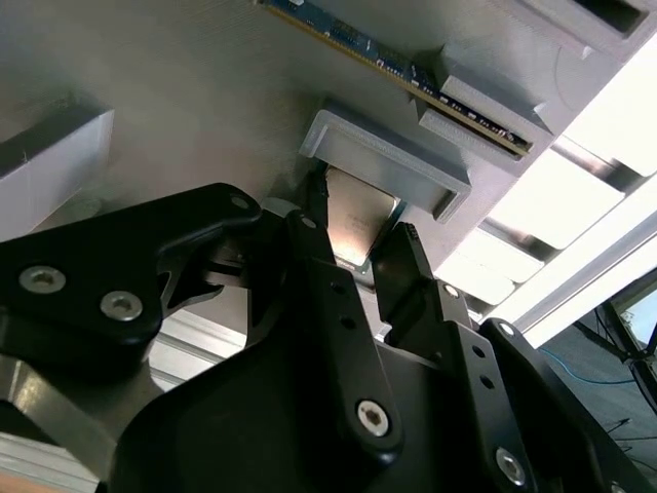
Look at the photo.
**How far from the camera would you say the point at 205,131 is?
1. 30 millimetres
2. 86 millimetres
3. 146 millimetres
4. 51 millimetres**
3.

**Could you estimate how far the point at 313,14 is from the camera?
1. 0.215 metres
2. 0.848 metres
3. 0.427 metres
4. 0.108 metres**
4.

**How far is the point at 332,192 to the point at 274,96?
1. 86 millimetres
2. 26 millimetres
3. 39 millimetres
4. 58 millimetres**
3.

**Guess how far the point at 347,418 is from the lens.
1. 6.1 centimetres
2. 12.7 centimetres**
1.

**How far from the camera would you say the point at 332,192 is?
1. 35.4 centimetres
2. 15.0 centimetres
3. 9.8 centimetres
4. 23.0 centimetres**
2.

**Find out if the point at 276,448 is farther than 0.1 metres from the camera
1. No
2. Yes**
1.

